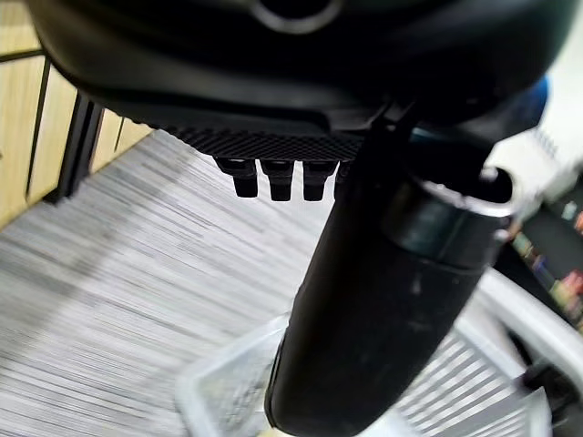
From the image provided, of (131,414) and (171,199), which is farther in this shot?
(171,199)

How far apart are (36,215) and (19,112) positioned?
0.33m

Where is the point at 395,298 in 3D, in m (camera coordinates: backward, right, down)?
(-0.056, 0.018, 0.014)

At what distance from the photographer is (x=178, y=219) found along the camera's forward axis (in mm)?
965

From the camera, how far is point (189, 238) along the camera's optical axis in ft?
3.10

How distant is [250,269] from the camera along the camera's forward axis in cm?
103.6

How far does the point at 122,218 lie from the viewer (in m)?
0.83

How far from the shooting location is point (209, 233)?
3.350 feet

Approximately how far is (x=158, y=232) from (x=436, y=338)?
0.96m

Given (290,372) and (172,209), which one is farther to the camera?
(172,209)

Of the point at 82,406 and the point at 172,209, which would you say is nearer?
the point at 82,406

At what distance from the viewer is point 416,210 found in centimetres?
4.9

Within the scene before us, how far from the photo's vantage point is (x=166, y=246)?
866mm

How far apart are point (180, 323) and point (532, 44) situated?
835 mm

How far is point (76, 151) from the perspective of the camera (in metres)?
0.69

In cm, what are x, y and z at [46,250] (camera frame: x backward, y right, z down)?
(-65.1, -61.4, 4.6)

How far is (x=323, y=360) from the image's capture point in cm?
6.8

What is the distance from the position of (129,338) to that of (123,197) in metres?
0.46

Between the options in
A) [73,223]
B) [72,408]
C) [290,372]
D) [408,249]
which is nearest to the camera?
[408,249]

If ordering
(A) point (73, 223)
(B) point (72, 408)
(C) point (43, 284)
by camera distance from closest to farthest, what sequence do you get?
(B) point (72, 408) < (C) point (43, 284) < (A) point (73, 223)

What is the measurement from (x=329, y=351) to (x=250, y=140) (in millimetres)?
62

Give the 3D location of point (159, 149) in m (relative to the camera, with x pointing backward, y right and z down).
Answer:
(-1.147, -0.604, -0.337)

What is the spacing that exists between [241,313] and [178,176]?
61.9 cm
